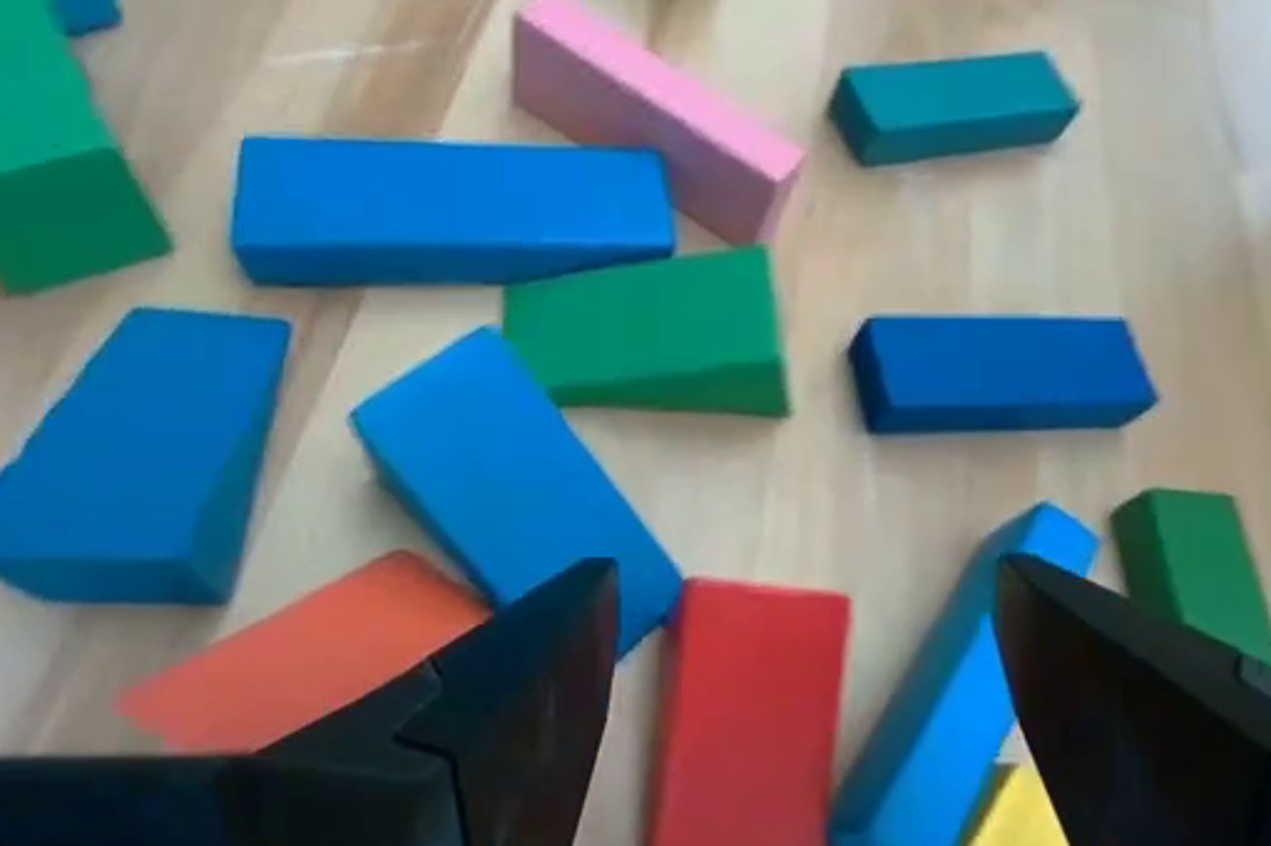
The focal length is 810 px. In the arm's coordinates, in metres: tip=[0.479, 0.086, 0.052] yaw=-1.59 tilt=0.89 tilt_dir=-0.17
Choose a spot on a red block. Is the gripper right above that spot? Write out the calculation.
Red block: at (744, 730)
Going straight down, the gripper lands at: (758, 644)
Offset right in the picture ≈ -0.001 m
Offset up in the picture ≈ -0.013 m
Picture right, in the arm's axes = (cos(yaw), sin(yaw)) = (cos(-1.59), sin(-1.59)) = (-0.019, -1.000)
Picture up, in the arm's axes = (-sin(yaw), cos(yaw)) = (1.000, -0.019)
Move = offset right · picture right + offset up · picture up = -0.001 · (-0.019, -1.000) + (-0.013) · (1.000, -0.019) = (-0.013, 0.001) m
New position = tip + move = (0.479, 0.086) + (-0.013, 0.001) = (0.466, 0.087) m
Distance to move = √((-0.013)² + 0.001²) = 0.013 m
Lined up (within 0.02 m)? 0.013 < 0.02, so yes
